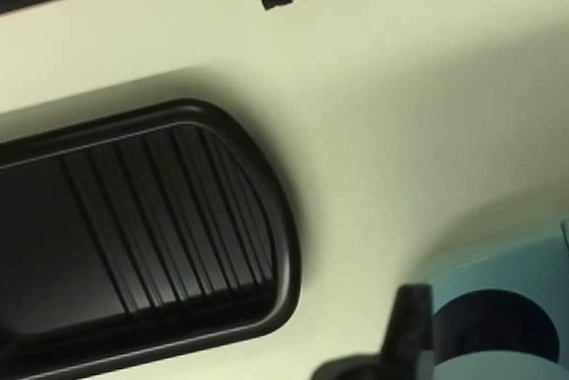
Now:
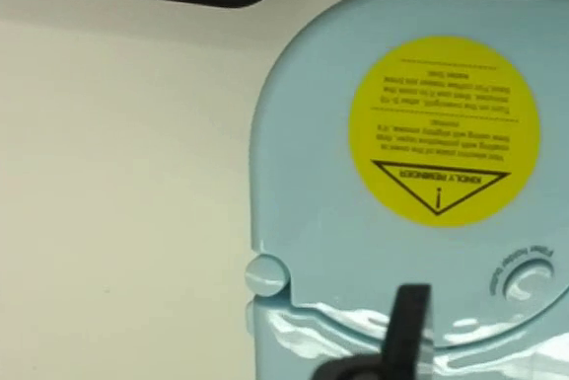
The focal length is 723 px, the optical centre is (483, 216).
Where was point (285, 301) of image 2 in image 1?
out of view
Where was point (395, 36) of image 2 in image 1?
out of view
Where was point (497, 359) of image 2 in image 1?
out of view
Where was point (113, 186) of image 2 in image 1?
out of view
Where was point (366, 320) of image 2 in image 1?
out of view
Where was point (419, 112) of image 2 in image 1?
out of view
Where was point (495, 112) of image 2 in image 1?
out of view
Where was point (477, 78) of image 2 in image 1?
out of view
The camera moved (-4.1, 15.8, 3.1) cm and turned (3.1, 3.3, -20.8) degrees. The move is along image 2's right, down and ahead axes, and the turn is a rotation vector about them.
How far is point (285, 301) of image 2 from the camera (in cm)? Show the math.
Same point in image 1: out of view, so can't triangulate
Depth ≈ 26.4 cm
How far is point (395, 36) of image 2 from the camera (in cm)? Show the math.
Same point in image 1: out of view, so can't triangulate
Depth ≈ 23.7 cm
